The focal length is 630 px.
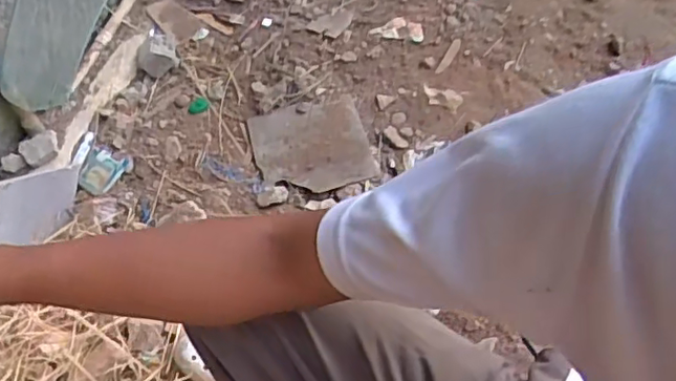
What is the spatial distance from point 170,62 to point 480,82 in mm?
632

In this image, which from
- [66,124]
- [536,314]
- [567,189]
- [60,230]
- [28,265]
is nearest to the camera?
[567,189]

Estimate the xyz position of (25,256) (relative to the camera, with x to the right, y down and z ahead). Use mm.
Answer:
(-231, 49, 445)

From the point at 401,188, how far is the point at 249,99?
0.914 meters

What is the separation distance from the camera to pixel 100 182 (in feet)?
3.725

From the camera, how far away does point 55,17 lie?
3.893ft

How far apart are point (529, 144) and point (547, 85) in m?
1.049

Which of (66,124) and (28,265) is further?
(66,124)

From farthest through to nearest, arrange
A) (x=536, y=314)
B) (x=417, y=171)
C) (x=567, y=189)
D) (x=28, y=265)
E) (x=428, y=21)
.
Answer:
(x=428, y=21) > (x=28, y=265) > (x=417, y=171) > (x=536, y=314) > (x=567, y=189)

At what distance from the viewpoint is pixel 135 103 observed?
1.239 m

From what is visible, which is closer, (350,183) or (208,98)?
(350,183)

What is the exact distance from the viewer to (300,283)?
44.1 centimetres

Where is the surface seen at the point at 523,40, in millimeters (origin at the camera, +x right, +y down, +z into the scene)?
(381, -309, 1361)

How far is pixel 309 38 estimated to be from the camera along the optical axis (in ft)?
4.470

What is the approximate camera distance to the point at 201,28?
1373mm

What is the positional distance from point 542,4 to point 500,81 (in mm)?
260

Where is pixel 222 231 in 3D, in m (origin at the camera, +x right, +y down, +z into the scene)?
(-0.084, 0.030, 0.451)

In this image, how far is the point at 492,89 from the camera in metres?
1.291

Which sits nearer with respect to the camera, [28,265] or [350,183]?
[28,265]

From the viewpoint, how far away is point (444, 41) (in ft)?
4.509

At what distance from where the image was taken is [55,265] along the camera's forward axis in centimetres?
44.4

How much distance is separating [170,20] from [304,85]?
352mm

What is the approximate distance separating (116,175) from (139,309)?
74.2cm
